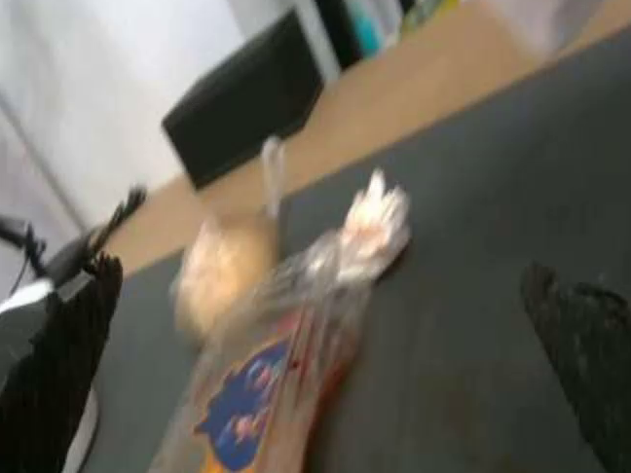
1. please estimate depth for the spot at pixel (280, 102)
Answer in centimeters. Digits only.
62.0
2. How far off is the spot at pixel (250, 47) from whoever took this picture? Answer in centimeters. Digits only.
64.5
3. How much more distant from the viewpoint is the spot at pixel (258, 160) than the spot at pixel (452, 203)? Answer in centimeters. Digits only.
32.8
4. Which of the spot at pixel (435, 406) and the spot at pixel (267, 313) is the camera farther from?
spot at pixel (267, 313)
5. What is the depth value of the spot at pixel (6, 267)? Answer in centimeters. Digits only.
102.5
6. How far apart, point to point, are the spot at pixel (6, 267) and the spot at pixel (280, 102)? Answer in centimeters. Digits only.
79.6
